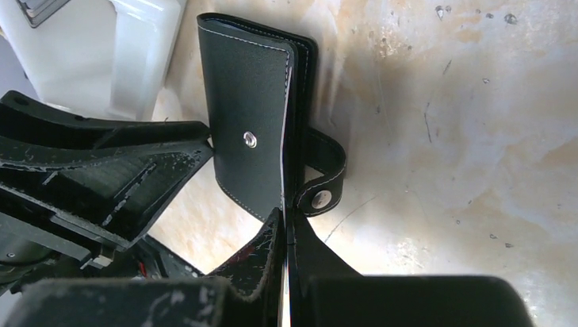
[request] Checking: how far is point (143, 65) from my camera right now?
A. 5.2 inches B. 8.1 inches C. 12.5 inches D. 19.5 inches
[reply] B. 8.1 inches
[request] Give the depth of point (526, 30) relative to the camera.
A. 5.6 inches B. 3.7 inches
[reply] B. 3.7 inches
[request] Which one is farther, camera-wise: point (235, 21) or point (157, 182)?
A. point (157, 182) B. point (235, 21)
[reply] A. point (157, 182)
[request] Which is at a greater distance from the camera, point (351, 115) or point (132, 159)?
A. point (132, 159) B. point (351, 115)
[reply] A. point (132, 159)
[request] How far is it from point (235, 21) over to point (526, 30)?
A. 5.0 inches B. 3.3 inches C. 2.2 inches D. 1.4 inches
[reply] A. 5.0 inches
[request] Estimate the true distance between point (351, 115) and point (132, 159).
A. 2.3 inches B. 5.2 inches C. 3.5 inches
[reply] B. 5.2 inches
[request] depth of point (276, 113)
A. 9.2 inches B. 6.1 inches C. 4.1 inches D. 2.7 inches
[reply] B. 6.1 inches
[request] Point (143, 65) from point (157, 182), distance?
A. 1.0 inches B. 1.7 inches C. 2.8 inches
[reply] C. 2.8 inches
